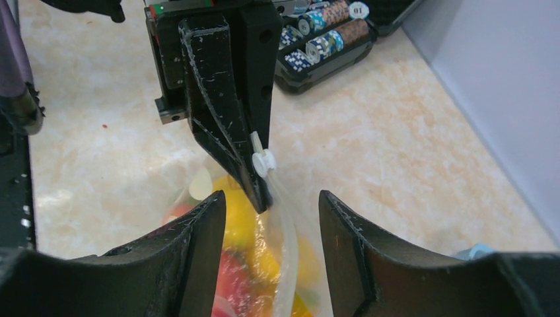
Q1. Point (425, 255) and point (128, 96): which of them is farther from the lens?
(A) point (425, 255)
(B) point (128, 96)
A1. (B)

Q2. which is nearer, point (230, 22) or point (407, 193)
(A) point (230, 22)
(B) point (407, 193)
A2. (A)

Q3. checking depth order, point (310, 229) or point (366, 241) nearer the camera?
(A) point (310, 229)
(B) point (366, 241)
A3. (B)

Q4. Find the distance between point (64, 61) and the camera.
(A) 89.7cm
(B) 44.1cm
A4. (B)

